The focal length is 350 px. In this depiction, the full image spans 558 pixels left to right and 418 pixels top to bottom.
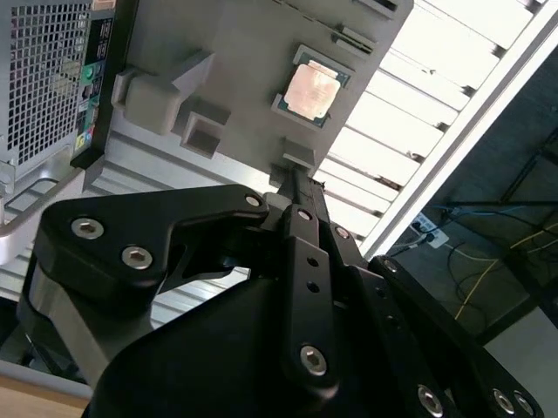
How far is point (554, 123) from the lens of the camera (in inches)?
44.66

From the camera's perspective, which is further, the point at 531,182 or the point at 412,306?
the point at 531,182

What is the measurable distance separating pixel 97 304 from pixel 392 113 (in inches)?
13.26

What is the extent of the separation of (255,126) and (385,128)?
135 mm

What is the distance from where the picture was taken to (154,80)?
207 mm

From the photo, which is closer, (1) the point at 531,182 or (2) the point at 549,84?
(2) the point at 549,84

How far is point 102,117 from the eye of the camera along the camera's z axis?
0.342m

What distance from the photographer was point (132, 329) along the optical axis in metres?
0.069

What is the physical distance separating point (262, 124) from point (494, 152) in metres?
1.146

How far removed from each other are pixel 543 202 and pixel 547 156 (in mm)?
161

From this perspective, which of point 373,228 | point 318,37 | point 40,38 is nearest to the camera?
point 40,38

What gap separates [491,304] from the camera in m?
1.595

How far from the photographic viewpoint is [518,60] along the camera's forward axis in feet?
1.033

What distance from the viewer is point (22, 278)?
1.528 ft

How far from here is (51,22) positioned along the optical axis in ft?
0.720

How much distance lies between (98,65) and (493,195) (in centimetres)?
136.8

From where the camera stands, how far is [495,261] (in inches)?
57.02

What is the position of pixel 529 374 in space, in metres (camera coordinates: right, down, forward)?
(1.101, 0.734, 1.491)

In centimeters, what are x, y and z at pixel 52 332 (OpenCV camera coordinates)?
(-5.2, 2.9, 7.9)

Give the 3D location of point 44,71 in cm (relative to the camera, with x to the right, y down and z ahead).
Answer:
(-16.0, -9.3, 23.3)

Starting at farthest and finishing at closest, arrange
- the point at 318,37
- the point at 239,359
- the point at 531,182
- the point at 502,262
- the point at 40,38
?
the point at 502,262
the point at 531,182
the point at 318,37
the point at 40,38
the point at 239,359

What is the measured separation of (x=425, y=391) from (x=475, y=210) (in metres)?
1.380

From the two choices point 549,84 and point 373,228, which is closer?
point 373,228
